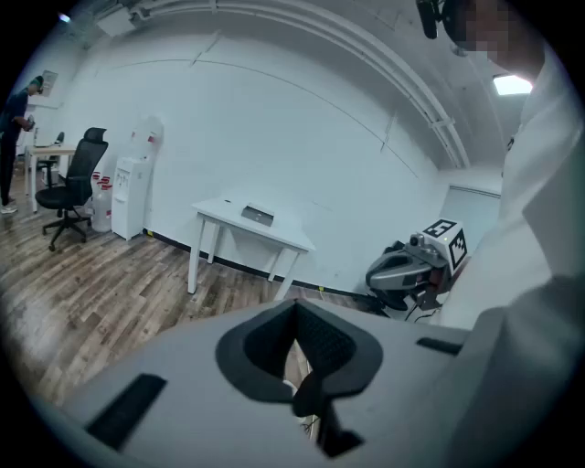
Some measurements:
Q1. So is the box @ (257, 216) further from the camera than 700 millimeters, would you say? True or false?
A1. true

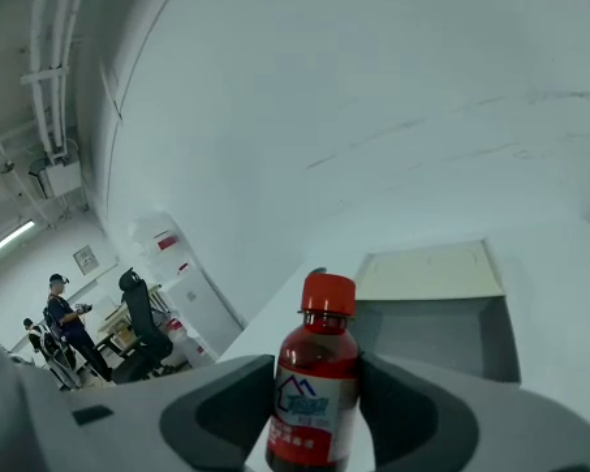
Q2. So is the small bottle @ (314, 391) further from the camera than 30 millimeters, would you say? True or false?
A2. true

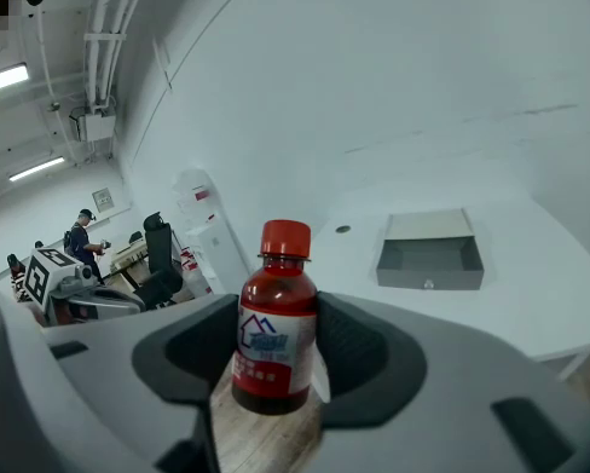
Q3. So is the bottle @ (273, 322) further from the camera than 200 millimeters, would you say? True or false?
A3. false

